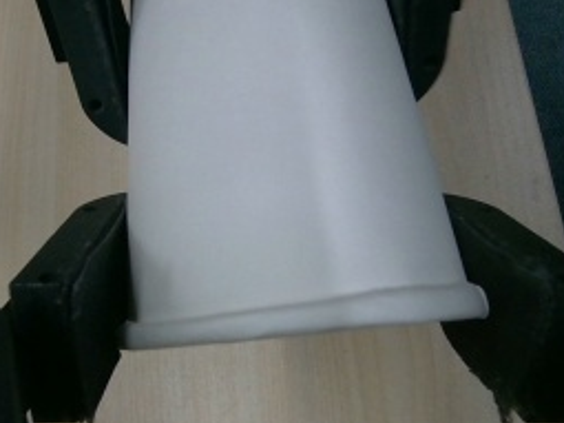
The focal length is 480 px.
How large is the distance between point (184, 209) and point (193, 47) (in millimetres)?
28

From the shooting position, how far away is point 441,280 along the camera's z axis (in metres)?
0.070

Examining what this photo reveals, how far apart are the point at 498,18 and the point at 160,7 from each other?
15.1cm

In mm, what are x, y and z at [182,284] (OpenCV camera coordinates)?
(-14, 10, 69)

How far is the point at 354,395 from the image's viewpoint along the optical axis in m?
0.167

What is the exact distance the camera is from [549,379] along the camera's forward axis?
0.071 meters

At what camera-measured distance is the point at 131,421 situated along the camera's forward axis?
174 millimetres

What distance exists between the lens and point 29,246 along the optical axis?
192 millimetres

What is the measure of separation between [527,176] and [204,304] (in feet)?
0.479

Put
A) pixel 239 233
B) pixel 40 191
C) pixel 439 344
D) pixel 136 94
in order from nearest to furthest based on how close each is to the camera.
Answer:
1. pixel 239 233
2. pixel 136 94
3. pixel 439 344
4. pixel 40 191

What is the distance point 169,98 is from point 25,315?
0.040 metres

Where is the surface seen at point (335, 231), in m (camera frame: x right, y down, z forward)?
(0.007, 0.003, 0.066)

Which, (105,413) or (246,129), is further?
(105,413)

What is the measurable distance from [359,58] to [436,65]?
0.036 metres

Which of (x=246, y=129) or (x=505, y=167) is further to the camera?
(x=505, y=167)

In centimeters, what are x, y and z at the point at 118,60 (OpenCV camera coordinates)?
(-3.4, -3.1, 9.4)

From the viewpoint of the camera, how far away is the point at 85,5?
8.5cm

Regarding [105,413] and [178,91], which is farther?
[105,413]

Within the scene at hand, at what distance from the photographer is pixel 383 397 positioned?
0.166m

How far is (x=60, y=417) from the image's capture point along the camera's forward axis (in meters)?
0.070

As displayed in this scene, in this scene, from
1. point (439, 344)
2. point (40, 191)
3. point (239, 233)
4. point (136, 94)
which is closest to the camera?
point (239, 233)

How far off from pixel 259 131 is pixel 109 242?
0.030 metres

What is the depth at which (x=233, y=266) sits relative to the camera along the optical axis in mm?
66
